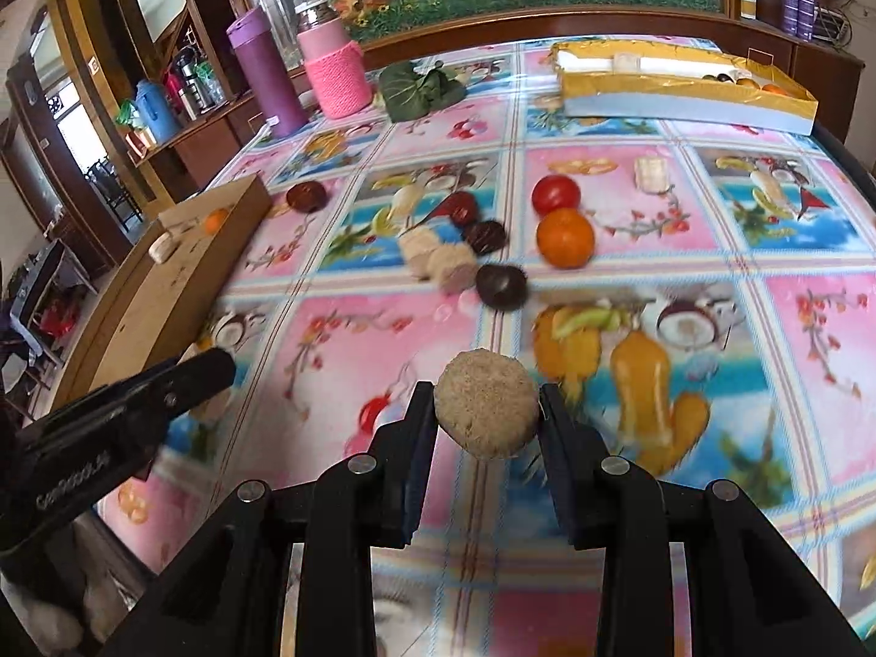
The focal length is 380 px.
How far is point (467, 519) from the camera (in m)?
0.129
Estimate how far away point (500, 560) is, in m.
0.115
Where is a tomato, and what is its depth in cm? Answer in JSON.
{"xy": [555, 191], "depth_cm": 21.9}
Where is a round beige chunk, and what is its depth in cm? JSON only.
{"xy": [487, 407], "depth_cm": 10.1}
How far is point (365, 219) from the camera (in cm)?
27.9
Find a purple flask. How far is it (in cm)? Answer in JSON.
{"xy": [252, 42], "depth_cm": 37.2}
